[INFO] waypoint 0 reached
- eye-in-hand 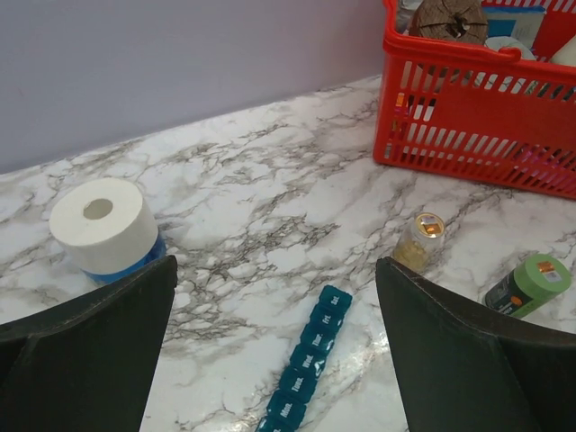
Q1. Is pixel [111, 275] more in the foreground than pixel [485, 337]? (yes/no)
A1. No.

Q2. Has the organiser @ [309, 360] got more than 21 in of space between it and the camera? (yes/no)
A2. No.

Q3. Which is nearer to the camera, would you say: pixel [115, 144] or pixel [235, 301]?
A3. Pixel [235, 301].

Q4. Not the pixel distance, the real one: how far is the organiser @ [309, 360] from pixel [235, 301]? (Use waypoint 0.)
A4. 5.0 in.

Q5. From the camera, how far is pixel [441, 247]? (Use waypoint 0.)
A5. 21.1 in.

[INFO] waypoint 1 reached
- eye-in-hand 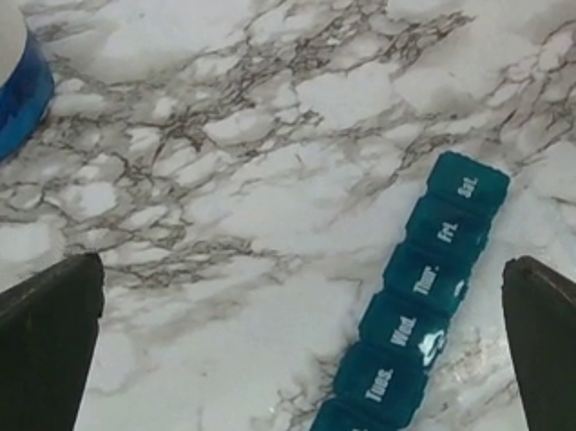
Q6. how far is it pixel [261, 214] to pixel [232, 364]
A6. 3.3 in.

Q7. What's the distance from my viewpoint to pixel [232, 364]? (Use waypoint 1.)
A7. 14.1 in.

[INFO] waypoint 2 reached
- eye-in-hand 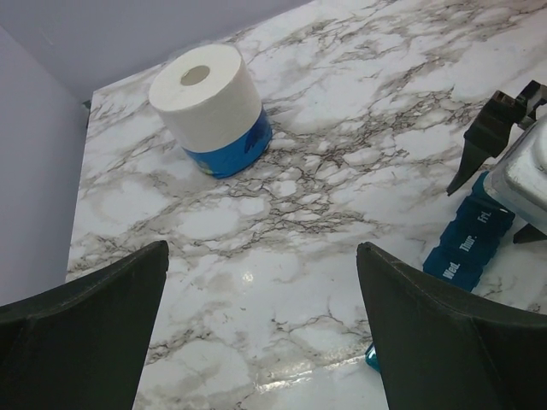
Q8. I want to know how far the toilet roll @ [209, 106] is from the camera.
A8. 13.0 in.

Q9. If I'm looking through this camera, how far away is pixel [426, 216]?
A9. 12.6 in.

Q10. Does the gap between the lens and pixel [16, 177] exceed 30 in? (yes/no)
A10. No.

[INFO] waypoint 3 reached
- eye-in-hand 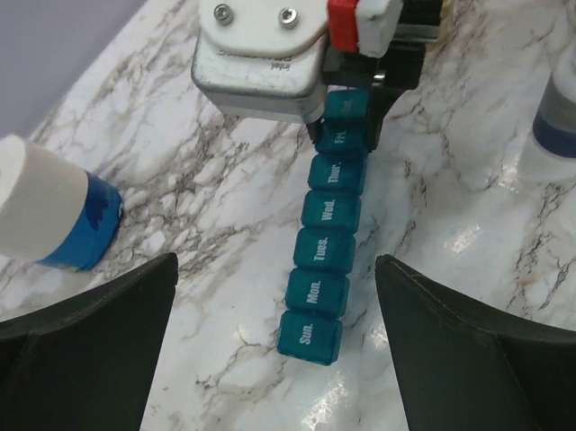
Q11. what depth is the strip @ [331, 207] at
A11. 9.7 in.

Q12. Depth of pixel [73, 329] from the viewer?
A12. 3.1 in.

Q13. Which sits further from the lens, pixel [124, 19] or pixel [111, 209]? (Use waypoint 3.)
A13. Pixel [124, 19].

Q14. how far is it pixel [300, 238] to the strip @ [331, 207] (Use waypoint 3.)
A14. 1.2 in.

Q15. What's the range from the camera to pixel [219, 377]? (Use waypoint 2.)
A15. 11.8 in.

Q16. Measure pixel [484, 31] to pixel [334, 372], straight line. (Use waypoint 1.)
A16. 9.2 in.

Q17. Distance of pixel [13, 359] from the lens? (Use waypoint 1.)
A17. 4.5 in.

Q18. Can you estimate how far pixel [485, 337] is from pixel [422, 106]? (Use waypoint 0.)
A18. 20.5 in.

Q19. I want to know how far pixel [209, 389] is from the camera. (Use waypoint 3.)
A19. 11.1 in.

